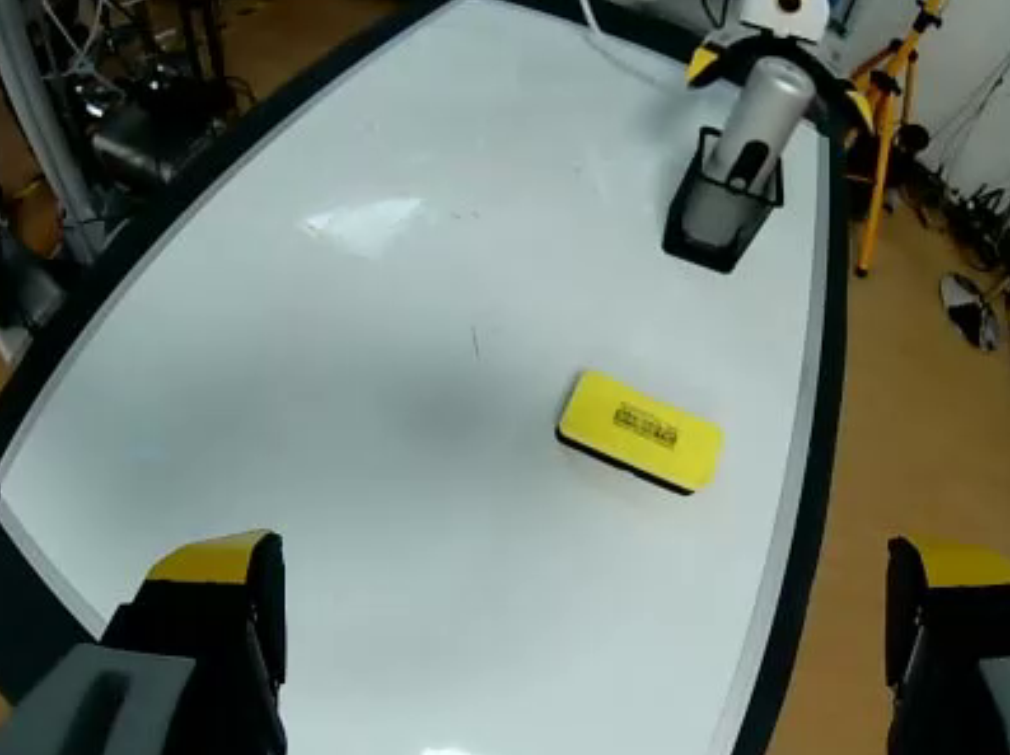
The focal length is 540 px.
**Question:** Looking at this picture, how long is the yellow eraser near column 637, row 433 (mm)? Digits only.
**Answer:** 109

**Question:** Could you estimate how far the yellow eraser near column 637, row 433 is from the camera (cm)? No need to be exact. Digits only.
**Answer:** 35

